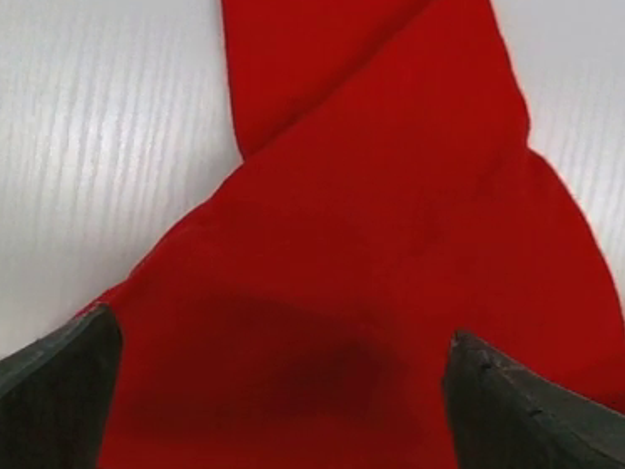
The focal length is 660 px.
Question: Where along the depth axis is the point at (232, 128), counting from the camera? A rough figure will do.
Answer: 22 cm.

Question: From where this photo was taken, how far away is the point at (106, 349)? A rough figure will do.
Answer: 16 cm.

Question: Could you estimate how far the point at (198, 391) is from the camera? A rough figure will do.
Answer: 21 cm.

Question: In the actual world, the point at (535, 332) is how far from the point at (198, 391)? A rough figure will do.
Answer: 12 cm.

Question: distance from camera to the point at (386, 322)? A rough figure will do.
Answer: 22 cm.

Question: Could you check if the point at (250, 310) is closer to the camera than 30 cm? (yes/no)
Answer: Yes.

